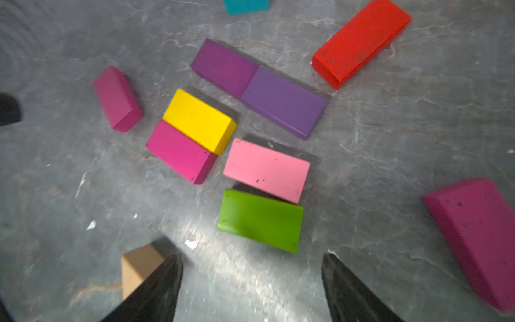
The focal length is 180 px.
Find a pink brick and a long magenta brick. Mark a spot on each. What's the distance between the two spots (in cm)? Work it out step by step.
Pink brick: at (265, 169), depth ≈ 13.4 cm
Long magenta brick: at (117, 98), depth ≈ 17.9 cm
Gap in the image plane ≈ 15.7 cm
Depth gap = 17.9 - 13.4 = 4.5 cm
Distance = √(gap in the image plane² + depth gap²) = √(15.7² + 4.5²) = 16.3 cm
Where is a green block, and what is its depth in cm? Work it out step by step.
Position in the image: (263, 219)
Opposite edges: (220, 211), (300, 229)
Size in pixels = √((300 - 220)² + (229 - 211)²) = 82 px
True size ≈ 6.0 cm
Distance from the camera = focal length × true size / size in pixels = 180 × 6.0 / 82 = 13.2 cm
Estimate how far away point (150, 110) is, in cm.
18.5
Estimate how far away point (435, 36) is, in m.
0.130
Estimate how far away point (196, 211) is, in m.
0.159
